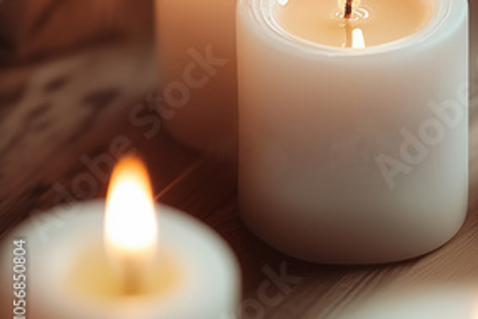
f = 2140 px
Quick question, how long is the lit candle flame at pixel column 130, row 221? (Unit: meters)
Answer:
Roughly 0.035 m
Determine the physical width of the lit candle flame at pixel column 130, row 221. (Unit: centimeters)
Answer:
Roughly 1.3 cm
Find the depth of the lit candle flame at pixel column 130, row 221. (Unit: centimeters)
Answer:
Roughly 54.8 cm
